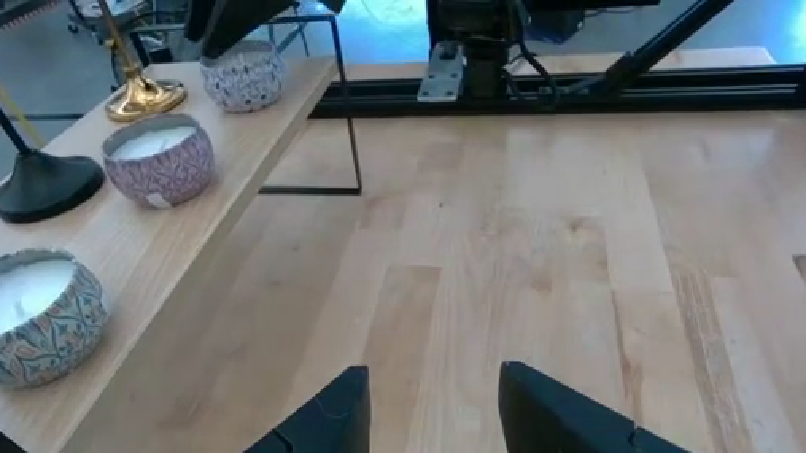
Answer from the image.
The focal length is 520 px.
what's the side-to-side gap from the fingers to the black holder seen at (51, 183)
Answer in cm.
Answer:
22.2 cm to the left
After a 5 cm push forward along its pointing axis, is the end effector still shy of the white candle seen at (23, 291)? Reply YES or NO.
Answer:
YES
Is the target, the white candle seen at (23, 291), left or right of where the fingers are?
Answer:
left
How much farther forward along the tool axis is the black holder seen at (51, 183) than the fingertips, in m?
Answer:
approximately 0.232 m
